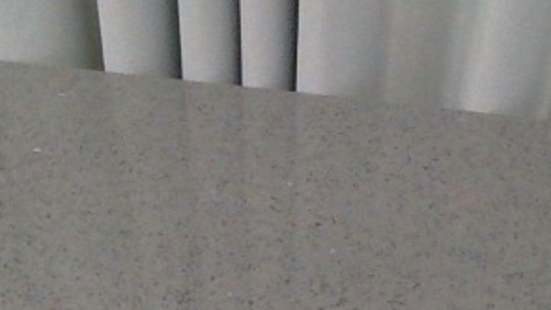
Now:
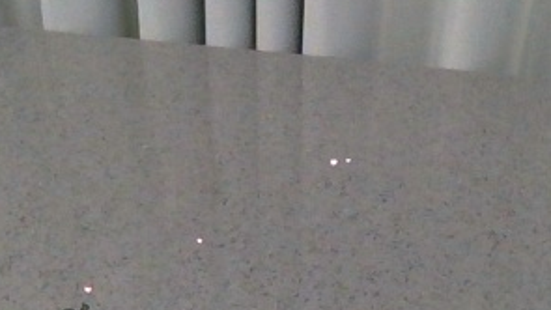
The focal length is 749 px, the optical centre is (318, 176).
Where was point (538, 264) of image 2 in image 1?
out of view
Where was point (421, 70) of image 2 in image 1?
[437, 112]
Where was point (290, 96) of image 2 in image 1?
[280, 151]
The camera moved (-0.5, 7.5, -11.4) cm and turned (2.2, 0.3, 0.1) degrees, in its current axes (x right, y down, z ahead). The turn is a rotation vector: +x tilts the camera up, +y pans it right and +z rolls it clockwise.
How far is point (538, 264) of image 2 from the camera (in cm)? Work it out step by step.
In image 1: out of view, so can't triangulate
Depth by eye ≈ 47.9 cm
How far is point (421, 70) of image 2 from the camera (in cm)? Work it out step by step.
In image 1: (437, 112)
Lens distortion: small
Without the rotation = (437, 112) rotated by (-2.2, -0.3, -0.1) degrees = (433, 141)
Parallax in y = 141 - 70 = 71 px
Pixels from centre = 141 - 176 = -35 px
Depth = (focal length · move down - pixels from centre · move ahead) / parallax = (749 · 7.5 - (-35) · (-11.4)) / 71 = (5617.5 - 399) / 71 = 5218.5 / 71 = 73.5 cm
